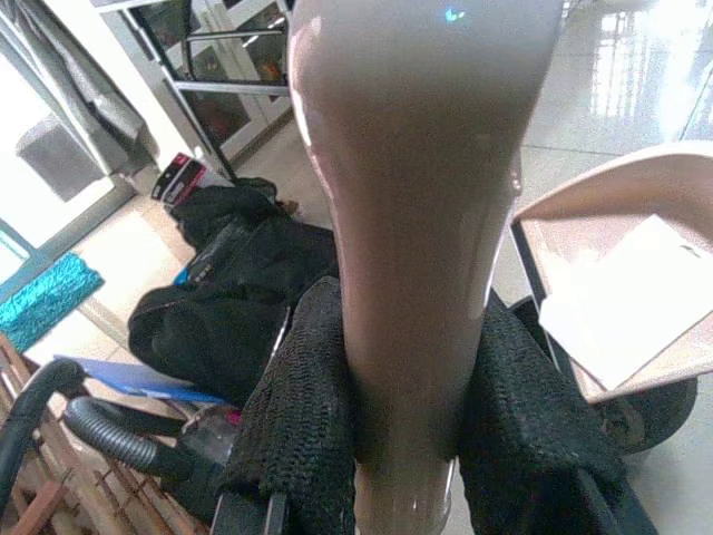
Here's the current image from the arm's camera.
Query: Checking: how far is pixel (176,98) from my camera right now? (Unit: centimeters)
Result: 137.4 cm.
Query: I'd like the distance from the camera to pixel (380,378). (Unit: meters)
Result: 0.063 m.
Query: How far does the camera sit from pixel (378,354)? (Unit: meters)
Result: 0.061 m.
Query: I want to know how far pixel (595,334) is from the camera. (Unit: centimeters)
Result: 45.4 cm.
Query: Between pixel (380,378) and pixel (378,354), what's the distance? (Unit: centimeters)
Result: 0.4 cm.
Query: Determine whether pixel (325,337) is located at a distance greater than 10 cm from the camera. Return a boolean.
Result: False
